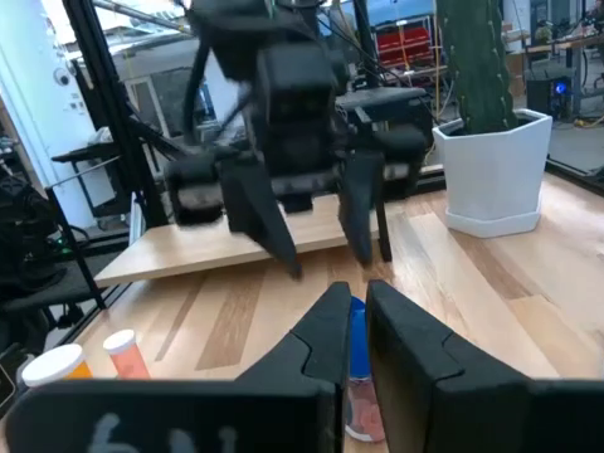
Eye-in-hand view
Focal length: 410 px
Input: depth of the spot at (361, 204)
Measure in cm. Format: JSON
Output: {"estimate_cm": 26.0}
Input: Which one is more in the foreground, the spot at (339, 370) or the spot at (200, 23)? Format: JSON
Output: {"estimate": "spot at (339, 370)"}
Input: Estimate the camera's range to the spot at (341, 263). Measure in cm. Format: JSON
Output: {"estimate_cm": 57.4}
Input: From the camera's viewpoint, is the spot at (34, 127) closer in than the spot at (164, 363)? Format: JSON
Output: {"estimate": false}
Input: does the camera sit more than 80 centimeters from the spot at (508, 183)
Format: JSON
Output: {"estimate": false}
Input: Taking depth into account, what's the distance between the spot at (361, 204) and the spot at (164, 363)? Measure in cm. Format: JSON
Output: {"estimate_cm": 31.8}
